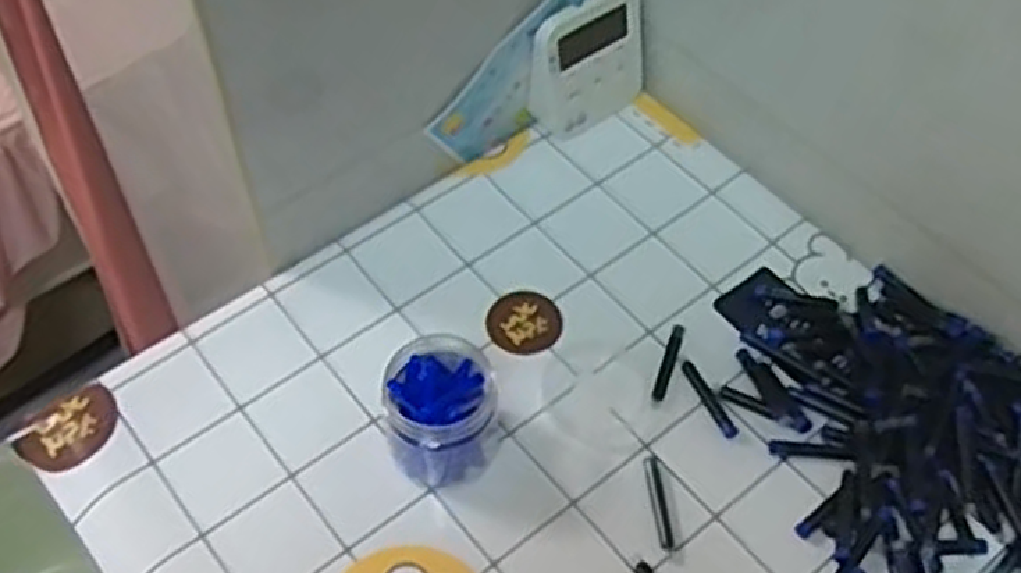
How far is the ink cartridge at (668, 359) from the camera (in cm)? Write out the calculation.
Edges: (680, 324), (655, 403)
Actual span ≈ 4.3 cm
Span in the image = sqrt((680 - 655)^2 + (403 - 324)^2) = 83 px
Focal length ≈ 1060 px
Depth = focal length * actual span / span in the image = 1060 * 4.3 / 83 = 54.9 cm
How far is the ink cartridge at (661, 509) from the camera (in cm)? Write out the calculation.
Edges: (649, 455), (669, 552)
Actual span ≈ 4.6 cm
Span in the image = sqrt((669 - 649)^2 + (552 - 455)^2) = 99 px
Depth = focal length * actual span / span in the image = 1060 * 4.6 / 99 = 49.3 cm
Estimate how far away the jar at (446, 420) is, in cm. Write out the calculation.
Edges: (436, 333), (436, 489)
Actual span ≈ 7.3 cm
Span in the image = 489 - 333 = 156 px
Depth = focal length * actual span / span in the image = 1060 * 7.3 / 156 = 49.6 cm
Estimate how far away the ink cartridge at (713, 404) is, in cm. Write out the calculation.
Edges: (683, 360), (734, 437)
Actual span ≈ 4.6 cm
Span in the image = sqrt((734 - 683)^2 + (437 - 360)^2) = 92 px
Depth = focal length * actual span / span in the image = 1060 * 4.6 / 92 = 53.0 cm
